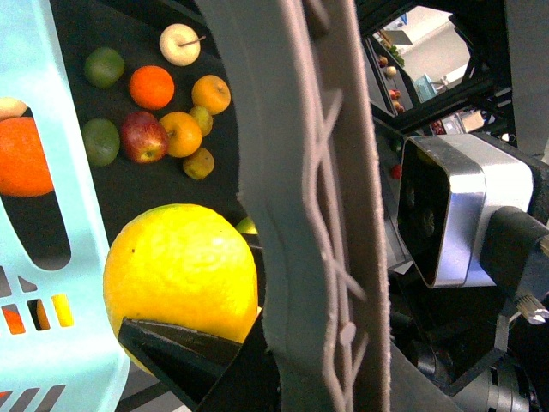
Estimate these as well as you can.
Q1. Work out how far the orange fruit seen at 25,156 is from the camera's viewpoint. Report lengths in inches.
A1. 14.9 inches

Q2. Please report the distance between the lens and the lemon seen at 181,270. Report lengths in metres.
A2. 0.111 metres

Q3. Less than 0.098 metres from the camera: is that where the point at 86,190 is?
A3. nope

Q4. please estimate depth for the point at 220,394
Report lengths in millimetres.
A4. 59 millimetres

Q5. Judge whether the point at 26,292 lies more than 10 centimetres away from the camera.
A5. yep

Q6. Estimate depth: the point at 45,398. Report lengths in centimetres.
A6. 22.7 centimetres

